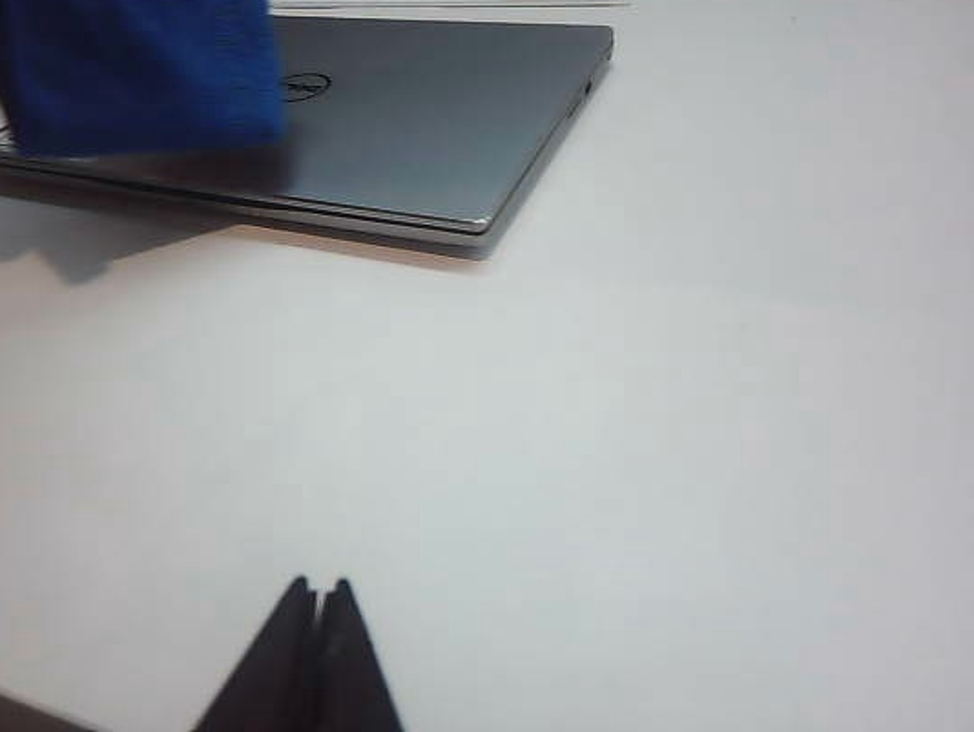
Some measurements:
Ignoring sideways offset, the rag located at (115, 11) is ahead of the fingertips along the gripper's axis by 29.1 cm.
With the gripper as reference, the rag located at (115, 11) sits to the left.
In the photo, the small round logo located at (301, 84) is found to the left of the gripper.
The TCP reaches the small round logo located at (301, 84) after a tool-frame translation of 5.9 cm to the left, 7.3 cm down and 42.5 cm forward.
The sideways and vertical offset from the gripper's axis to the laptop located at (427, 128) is 1.6 cm to the right and 7.0 cm down.
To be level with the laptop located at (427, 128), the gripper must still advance 34.6 cm.
